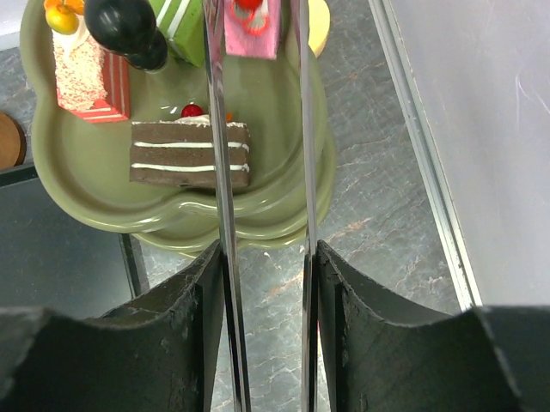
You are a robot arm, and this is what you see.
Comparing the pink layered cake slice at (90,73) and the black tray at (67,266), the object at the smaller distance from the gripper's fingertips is the pink layered cake slice.
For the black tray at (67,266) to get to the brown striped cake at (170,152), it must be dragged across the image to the right.
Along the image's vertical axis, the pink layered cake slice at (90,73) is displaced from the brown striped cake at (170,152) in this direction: up.
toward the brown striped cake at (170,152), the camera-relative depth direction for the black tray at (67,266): closer
